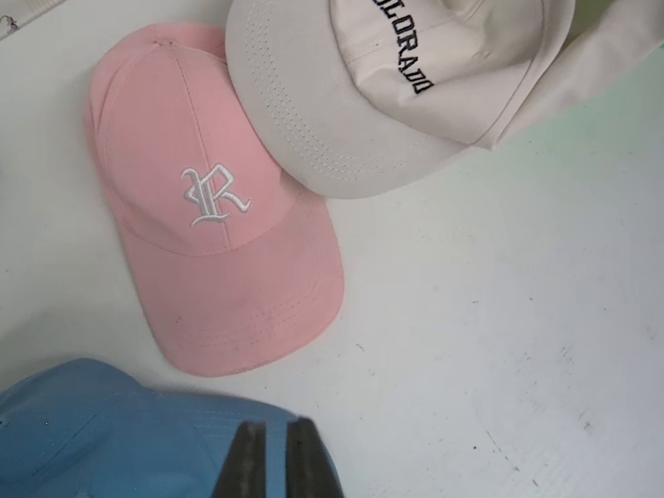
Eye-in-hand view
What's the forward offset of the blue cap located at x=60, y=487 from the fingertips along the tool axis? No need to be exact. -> around 66 millimetres
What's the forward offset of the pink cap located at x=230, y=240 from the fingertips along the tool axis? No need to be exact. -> around 202 millimetres
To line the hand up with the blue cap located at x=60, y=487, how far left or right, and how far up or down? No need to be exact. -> left 104 millimetres, down 126 millimetres
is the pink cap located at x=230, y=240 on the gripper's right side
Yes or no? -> no
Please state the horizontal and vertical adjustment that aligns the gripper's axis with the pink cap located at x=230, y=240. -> left 33 millimetres, down 83 millimetres
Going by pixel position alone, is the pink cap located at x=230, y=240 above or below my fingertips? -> above
